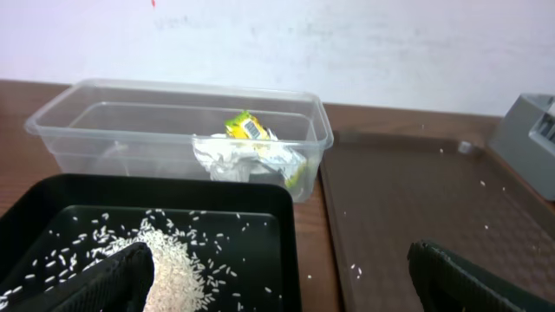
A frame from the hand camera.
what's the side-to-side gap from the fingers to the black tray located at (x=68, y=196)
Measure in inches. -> 9.4 inches to the left.
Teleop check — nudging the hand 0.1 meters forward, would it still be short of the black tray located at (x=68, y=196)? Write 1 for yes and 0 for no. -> 1
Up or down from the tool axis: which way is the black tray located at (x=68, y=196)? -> Down.
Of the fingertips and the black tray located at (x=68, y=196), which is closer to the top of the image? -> The black tray located at (x=68, y=196).
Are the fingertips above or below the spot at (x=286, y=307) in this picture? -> Above.
